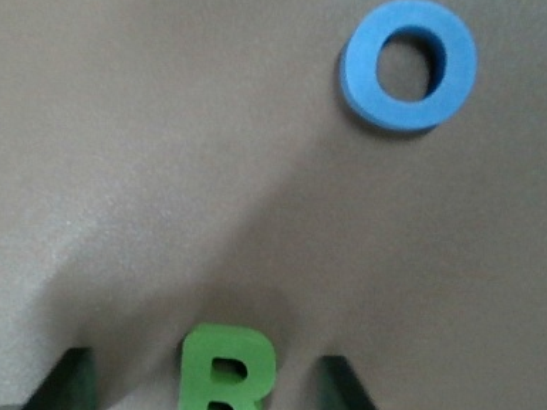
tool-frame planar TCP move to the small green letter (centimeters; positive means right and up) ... (+0.7, +1.4)
